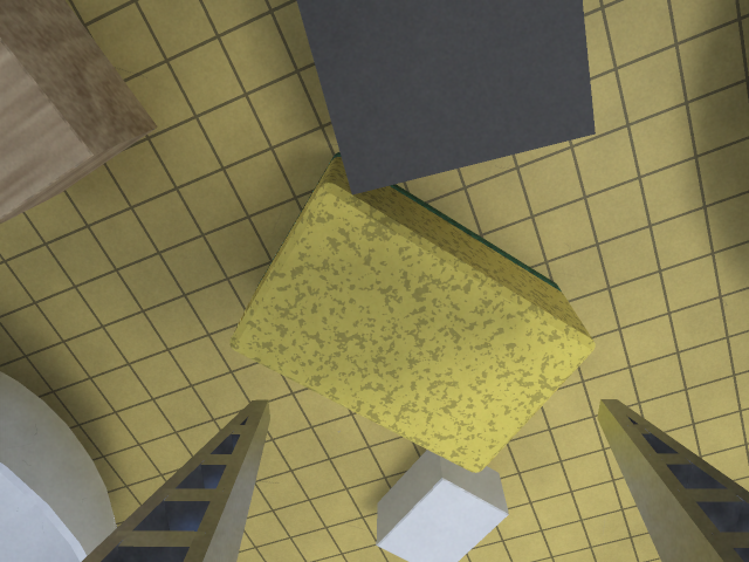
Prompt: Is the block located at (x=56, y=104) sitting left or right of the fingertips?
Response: Left, judging by the image.

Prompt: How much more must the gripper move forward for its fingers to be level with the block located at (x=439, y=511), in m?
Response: Roughly 0.054 m ahead of the tips.

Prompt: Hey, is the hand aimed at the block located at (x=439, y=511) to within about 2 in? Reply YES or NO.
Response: NO.

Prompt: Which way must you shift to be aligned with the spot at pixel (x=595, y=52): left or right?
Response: Right.

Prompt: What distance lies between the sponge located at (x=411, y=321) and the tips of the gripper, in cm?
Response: The fingertips are 3.5 cm from the sponge located at (x=411, y=321).

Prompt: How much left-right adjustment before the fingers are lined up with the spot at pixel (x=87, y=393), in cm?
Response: Probably 12.3 cm to the left.

